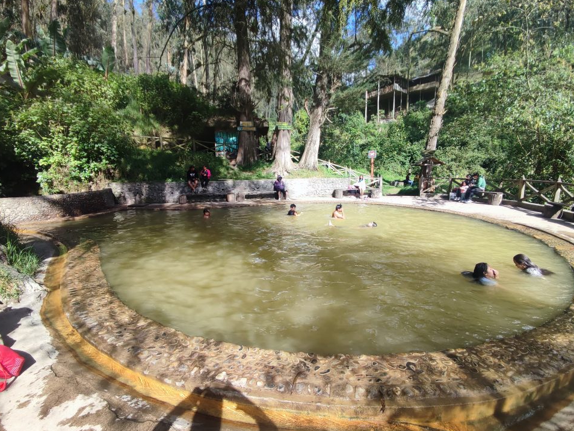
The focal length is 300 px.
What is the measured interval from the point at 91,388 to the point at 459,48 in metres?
49.8

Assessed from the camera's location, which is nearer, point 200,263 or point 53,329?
point 53,329

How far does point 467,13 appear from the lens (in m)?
36.0

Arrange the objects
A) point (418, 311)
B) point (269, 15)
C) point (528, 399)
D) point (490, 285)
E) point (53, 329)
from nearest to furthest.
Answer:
point (528, 399) → point (53, 329) → point (418, 311) → point (490, 285) → point (269, 15)

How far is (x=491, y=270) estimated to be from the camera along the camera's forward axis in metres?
6.24

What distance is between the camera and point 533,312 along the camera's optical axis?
5048 mm

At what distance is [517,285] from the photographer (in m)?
6.14

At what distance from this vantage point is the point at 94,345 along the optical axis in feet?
12.3

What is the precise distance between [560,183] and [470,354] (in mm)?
12744

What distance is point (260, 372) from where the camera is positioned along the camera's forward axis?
3.22m

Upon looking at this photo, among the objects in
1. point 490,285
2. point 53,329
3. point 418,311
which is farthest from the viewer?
point 490,285

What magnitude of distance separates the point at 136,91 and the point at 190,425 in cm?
2235

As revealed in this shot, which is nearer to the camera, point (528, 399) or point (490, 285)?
point (528, 399)

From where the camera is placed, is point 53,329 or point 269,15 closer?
point 53,329

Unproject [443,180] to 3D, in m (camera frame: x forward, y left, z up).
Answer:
(18.00, -9.11, 2.08)

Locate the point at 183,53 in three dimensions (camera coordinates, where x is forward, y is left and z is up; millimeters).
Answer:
(23736, 8138, 12778)

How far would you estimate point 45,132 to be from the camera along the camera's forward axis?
1214 centimetres

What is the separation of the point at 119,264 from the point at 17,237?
209 cm

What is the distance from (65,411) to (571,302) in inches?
284

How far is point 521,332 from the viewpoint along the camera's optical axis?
437 cm

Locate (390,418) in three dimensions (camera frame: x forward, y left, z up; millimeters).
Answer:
(2839, -954, -1876)

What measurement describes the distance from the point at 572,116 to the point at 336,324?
16188 millimetres

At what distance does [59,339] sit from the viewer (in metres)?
3.90
